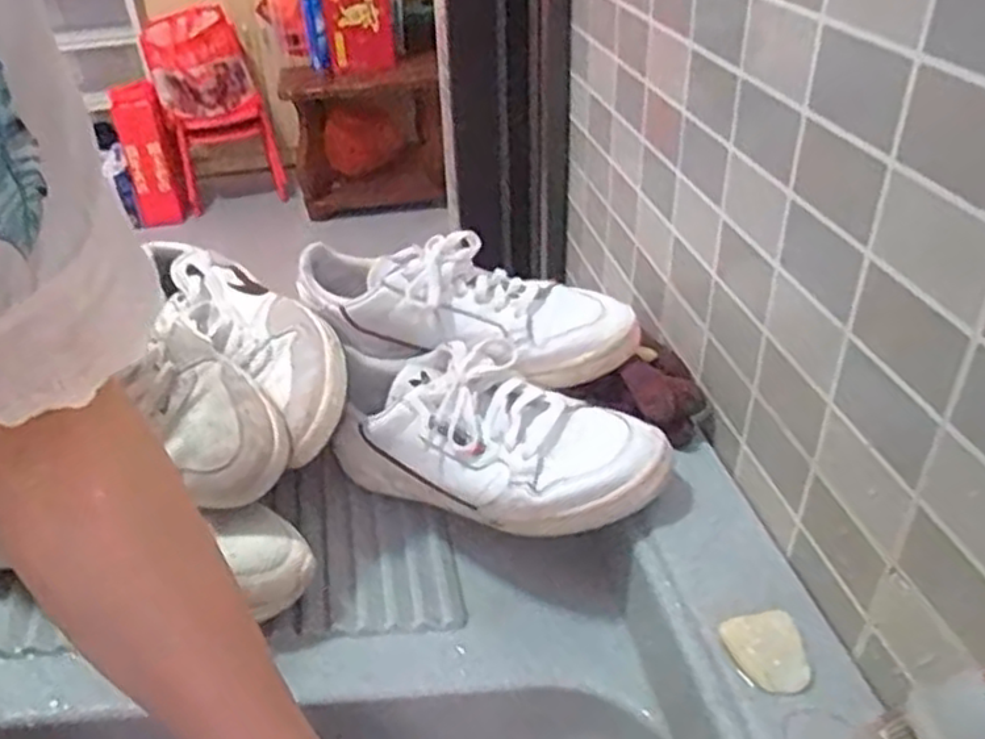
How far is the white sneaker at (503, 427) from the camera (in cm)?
56.9
